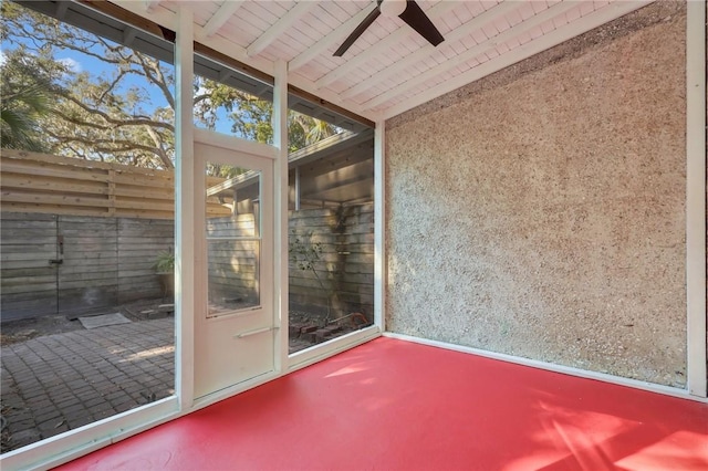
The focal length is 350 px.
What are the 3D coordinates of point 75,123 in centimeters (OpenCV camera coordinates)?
(-174, -70, 216)

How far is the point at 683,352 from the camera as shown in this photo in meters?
2.72

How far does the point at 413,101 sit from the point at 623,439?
12.0 ft

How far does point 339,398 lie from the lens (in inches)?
106

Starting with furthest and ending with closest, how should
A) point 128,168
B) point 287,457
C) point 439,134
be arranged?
1. point 439,134
2. point 128,168
3. point 287,457

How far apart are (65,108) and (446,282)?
362 cm

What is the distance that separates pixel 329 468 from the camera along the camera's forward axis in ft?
6.21

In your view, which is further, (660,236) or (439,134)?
(439,134)

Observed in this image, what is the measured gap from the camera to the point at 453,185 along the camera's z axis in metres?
3.90

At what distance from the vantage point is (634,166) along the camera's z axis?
292 cm

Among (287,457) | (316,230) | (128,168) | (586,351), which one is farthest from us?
(316,230)

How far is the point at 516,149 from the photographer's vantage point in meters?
3.49

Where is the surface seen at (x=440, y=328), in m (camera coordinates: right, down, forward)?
(1.01, 1.08, 4.00)

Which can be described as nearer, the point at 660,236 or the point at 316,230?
the point at 660,236

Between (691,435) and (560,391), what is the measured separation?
77 centimetres

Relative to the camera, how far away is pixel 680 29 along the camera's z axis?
2.74 meters

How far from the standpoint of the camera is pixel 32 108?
6.58 ft

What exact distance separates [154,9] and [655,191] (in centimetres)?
403

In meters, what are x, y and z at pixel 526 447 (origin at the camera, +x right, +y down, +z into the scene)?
(1.03, 1.27, 2.06)

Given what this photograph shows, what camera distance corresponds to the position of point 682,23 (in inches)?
108

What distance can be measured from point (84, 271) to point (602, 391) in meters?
3.99

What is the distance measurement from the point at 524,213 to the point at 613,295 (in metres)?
1.02

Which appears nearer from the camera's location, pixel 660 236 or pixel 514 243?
pixel 660 236
